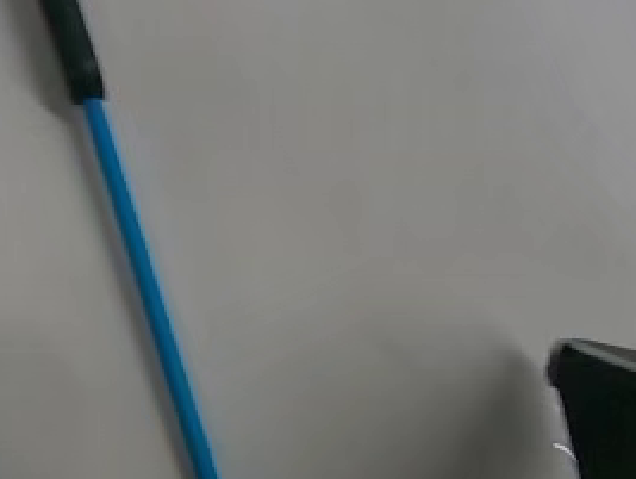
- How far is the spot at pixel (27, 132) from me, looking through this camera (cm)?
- That's 10.3 centimetres.
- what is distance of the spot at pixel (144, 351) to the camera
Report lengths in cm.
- 10.1 centimetres, roughly.
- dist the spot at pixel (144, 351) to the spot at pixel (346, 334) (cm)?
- That's roughly 2.3 centimetres.
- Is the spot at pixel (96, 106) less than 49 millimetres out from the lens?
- no
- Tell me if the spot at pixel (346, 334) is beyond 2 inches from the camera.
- yes
